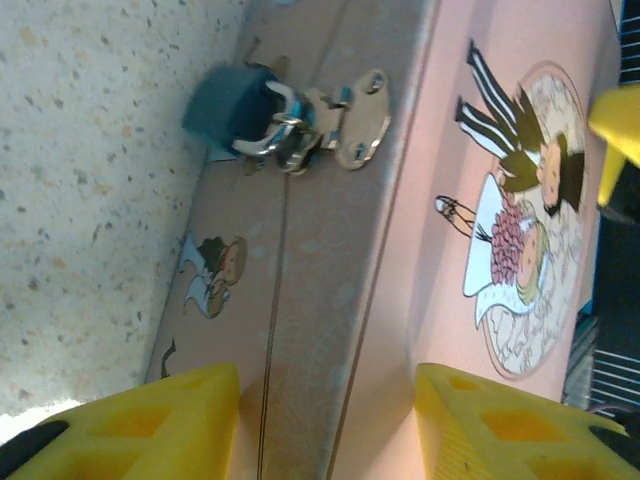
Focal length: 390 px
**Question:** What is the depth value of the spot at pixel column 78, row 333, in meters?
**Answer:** 0.12 meters

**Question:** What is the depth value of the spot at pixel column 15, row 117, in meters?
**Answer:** 0.10 meters

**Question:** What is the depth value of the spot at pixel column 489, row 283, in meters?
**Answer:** 0.12 meters

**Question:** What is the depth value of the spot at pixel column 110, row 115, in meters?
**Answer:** 0.12 meters

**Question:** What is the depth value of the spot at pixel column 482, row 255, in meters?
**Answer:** 0.11 meters

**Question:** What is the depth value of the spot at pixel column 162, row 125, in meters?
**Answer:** 0.13 meters

